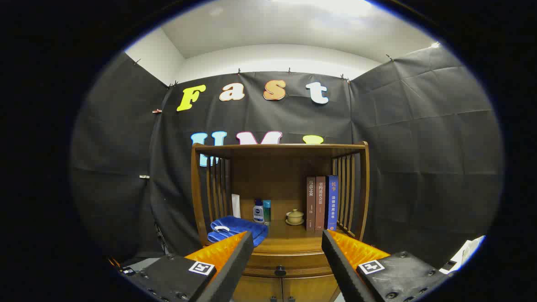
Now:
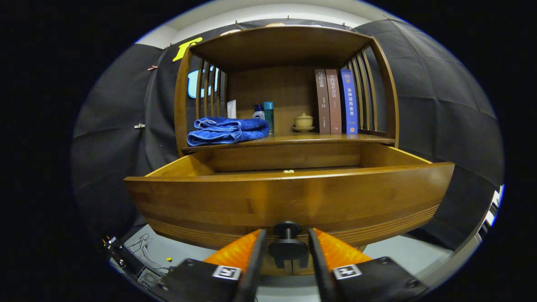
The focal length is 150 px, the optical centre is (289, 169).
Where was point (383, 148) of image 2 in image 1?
hidden
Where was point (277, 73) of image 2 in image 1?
[275, 167]
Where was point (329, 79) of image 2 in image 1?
[318, 187]
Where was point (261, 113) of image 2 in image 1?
[261, 208]
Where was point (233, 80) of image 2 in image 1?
[235, 165]
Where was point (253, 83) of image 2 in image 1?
[254, 174]
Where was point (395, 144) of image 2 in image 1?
hidden
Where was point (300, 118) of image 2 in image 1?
[291, 216]
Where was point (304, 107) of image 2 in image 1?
[296, 201]
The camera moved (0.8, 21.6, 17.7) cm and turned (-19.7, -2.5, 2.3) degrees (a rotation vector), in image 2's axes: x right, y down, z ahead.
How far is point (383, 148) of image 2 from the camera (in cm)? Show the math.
Match in image 1: hidden, so can't triangulate
Depth by eye ≈ 29.5 cm
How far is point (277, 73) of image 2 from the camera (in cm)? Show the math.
Match in image 1: (275, 167)
Lens distortion: too large to triangulate
Depth by eye ≈ 52.7 cm
